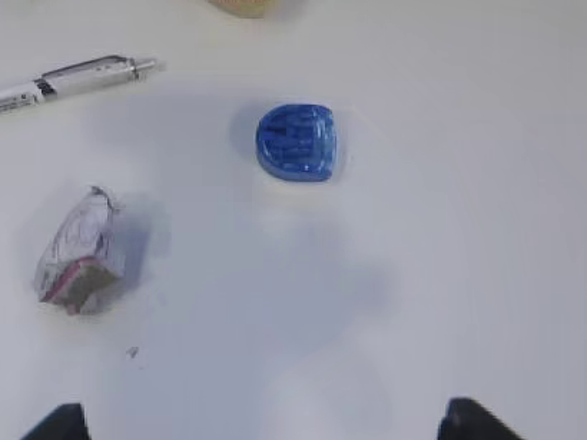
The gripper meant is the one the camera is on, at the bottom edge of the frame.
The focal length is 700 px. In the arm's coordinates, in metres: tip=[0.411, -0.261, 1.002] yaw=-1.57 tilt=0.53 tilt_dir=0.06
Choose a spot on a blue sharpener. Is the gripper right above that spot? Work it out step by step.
Blue sharpener: pixel (299, 142)
Going straight down, the gripper lands at: (266, 371)
Gap right in the picture ≈ 0.017 m
Gap up in the picture ≈ 0.112 m
Picture right, in the arm's axes = (cos(yaw), sin(yaw)) = (cos(-1.57), sin(-1.57)) = (0.001, -1.000)
Picture up, in the arm's axes = (-sin(yaw), cos(yaw)) = (1.000, 0.001)
Move = gap right × picture right + gap up × picture up = 0.017 × (0.001, -1.000) + 0.112 × (1.000, 0.001) = (0.112, -0.017) m
New position = tip + move = (0.411, -0.261) + (0.112, -0.017) = (0.523, -0.278) m
Distance to move = √(0.112² + (-0.017)²) = 0.113 m
Lined up (within 0.02 m)? 0.113 ≥ 0.02, so no
